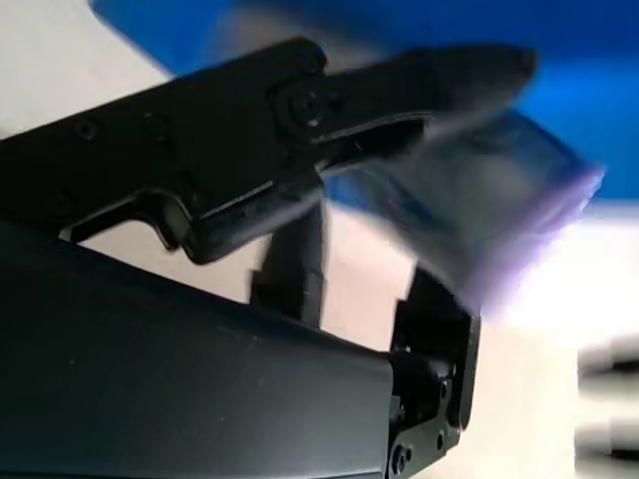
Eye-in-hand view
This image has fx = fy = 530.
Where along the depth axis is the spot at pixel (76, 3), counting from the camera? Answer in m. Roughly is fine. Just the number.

0.29

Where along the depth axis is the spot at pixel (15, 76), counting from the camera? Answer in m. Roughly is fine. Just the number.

0.38

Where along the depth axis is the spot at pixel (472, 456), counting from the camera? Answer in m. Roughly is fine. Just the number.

0.97

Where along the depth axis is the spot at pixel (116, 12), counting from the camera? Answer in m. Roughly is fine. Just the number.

0.17

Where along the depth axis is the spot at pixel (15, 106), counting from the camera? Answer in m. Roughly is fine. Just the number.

0.42

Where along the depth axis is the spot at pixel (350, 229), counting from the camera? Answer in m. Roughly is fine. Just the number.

0.52

